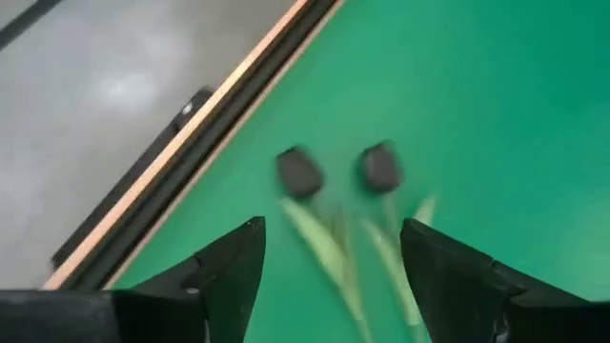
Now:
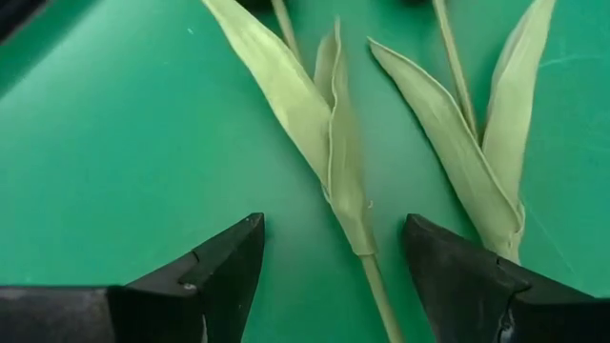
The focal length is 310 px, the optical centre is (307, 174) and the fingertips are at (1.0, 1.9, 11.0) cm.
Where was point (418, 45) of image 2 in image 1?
[377, 211]
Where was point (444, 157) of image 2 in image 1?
[391, 280]
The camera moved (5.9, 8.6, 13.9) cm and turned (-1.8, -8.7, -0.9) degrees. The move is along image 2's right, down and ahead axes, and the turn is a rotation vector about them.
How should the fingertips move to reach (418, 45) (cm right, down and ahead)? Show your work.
In image 1: (377, 211)
Lens distortion: small
Corrected for the turn = (377, 211) rotated by (1.8, 8.7, 0.9) degrees = (428, 204)
Parallax in y = 204 − 45 = 159 px
Pixels from centre = 204 − 174 = 30 px
Depth = (focal length × move down − pixels from centre × move ahead) / parallax = (310 × 8.6 − 30 × 13.9) / 159 = (2666 − 417) / 159 = 2249 / 159 = 14.1 cm
Right of the camera = (x − centre x) × depth / focal length = (418 − 307) × 14.1 / 310 = 5.0 cm
Down from the camera = (y − centre y) × depth / focal length = (45 − 174) × 14.1 / 310 = -5.9 cm
Offset = (right, down, depth) − fingertips = (5.0, -5.9, 14.1) − (1.0, 1.9, 11.0) = (4.0, -7.8, 3.1) cm
Between the fingers? no
